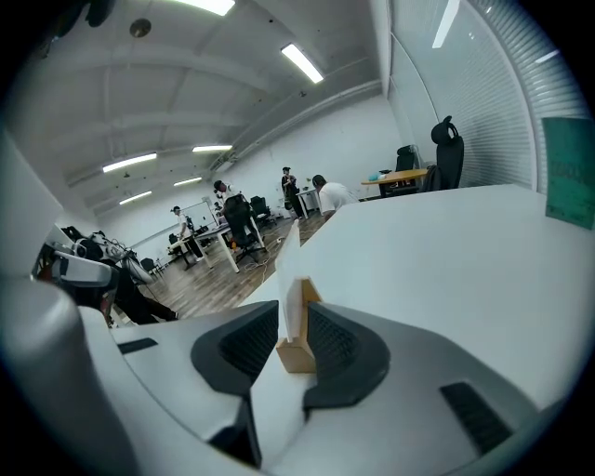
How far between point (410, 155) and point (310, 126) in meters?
2.904

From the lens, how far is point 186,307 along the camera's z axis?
179.2cm

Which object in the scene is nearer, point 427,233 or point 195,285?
point 427,233

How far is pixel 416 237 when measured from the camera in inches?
11.01

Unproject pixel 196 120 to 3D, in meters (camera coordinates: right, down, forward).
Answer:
(-2.791, -3.245, 2.754)

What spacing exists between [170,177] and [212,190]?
2052 millimetres

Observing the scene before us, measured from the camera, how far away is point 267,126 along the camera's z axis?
4036mm

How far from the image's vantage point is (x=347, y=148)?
338.7cm

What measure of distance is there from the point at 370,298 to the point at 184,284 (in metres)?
3.741

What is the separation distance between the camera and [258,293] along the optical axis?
0.294 metres

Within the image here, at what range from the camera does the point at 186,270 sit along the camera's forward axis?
3.569m

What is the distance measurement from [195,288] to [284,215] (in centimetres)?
396.1

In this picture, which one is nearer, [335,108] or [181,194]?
[335,108]

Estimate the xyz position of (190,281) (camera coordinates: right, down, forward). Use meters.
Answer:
(-2.440, 1.025, 2.701)

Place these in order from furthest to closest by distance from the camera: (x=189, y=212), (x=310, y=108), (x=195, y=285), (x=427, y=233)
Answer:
1. (x=189, y=212)
2. (x=310, y=108)
3. (x=195, y=285)
4. (x=427, y=233)

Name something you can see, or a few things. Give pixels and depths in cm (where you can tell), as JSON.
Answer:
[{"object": "card", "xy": [290, 271]}, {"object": "holder", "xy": [298, 353], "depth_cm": 10.3}]

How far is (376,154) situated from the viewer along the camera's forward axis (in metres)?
3.079

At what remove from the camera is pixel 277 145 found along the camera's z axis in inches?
171.75
